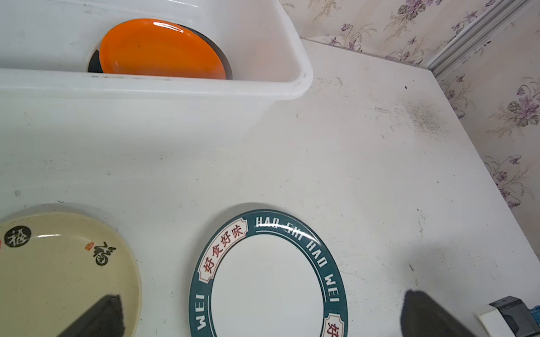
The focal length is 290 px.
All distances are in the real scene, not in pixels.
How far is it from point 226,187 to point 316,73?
0.988 ft

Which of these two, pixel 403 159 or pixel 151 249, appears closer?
pixel 151 249

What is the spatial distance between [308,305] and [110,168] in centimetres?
26.1

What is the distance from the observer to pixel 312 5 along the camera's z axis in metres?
0.56

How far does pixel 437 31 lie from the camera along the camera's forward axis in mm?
708

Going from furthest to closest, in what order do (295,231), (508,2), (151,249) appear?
1. (508,2)
2. (295,231)
3. (151,249)

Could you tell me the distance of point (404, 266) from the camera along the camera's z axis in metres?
0.43

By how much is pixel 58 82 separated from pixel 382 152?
1.593ft

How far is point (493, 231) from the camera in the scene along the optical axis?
1.841 feet

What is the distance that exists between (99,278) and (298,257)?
0.21 m

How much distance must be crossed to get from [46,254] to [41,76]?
15.6 cm

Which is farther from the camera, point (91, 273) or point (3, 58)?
point (3, 58)

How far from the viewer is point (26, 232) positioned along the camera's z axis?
25.0cm

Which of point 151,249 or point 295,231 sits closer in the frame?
point 151,249

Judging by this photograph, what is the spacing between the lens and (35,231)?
0.830ft

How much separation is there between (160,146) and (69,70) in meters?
0.16

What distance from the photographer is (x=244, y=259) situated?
13.04 inches

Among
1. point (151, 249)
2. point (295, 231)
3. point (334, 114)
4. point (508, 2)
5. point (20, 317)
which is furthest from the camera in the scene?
point (508, 2)

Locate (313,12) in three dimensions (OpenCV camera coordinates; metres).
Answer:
(0.089, -0.303, 0.576)

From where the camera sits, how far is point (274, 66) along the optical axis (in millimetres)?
326

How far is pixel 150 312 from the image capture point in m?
0.27

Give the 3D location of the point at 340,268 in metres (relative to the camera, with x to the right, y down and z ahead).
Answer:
(0.090, 0.119, 0.382)

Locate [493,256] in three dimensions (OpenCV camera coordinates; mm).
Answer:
(395, 143, 529)
